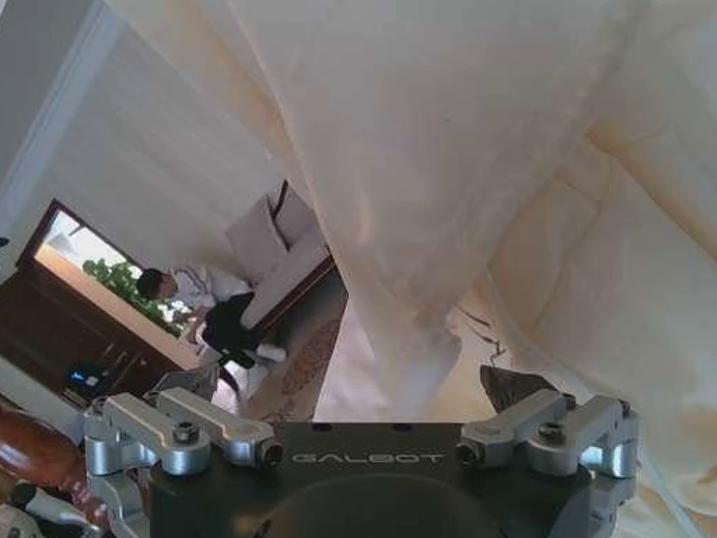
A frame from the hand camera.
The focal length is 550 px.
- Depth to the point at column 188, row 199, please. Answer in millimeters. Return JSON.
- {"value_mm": 4254}
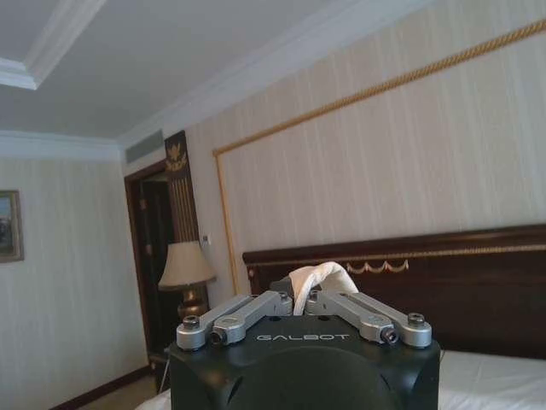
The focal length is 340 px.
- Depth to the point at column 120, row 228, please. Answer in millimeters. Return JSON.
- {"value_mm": 3542}
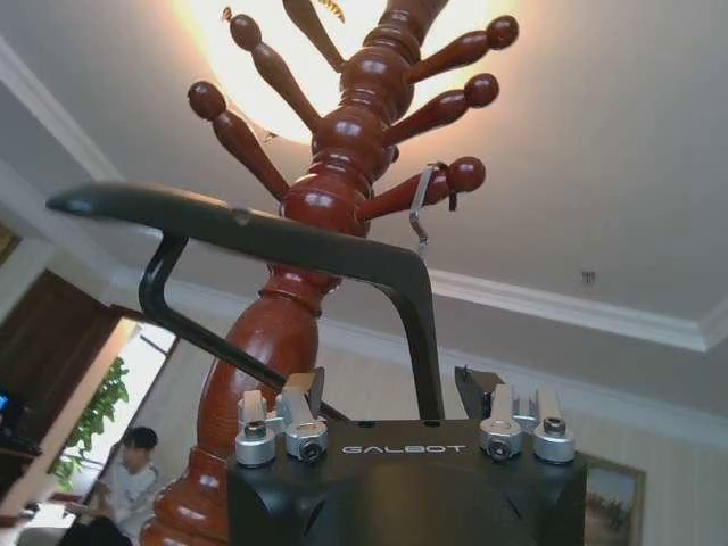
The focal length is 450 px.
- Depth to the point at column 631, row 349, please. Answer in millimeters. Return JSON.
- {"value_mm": 2770}
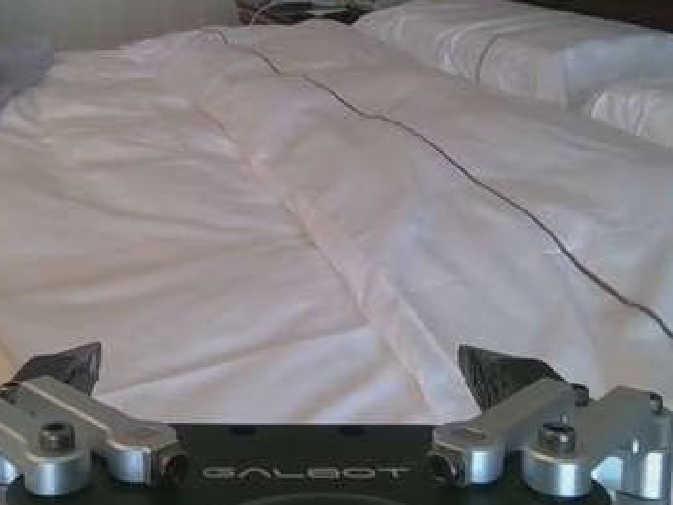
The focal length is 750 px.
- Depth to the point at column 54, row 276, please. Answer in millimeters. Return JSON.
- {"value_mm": 713}
